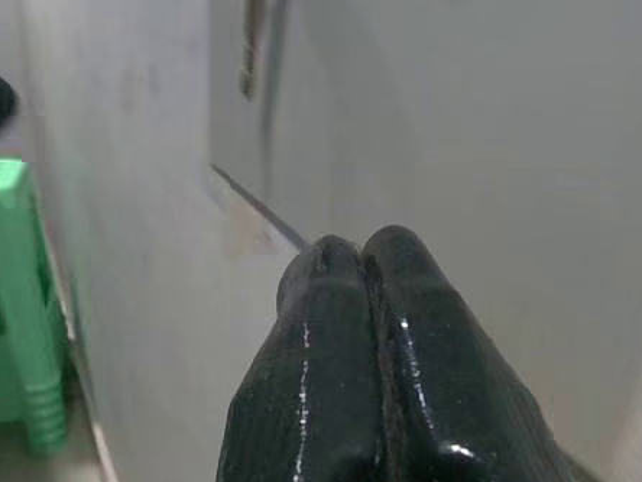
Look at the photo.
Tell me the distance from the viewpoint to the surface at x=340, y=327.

Somewhere near 2.7 in.

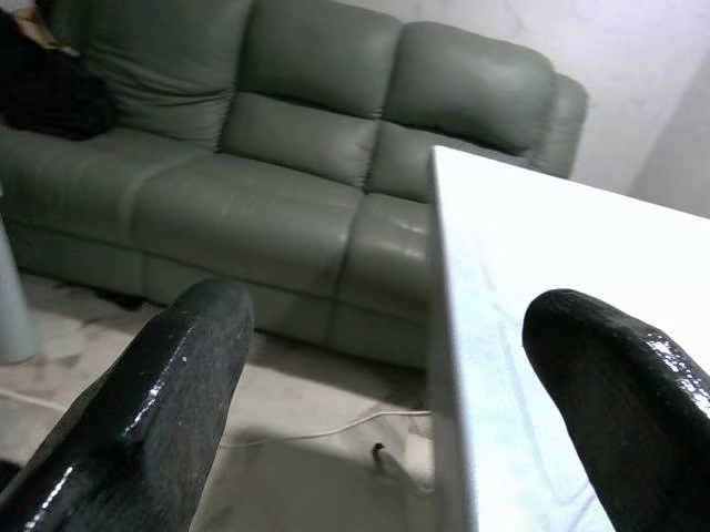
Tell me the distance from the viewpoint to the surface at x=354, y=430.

Somewhere near 42.2 in.

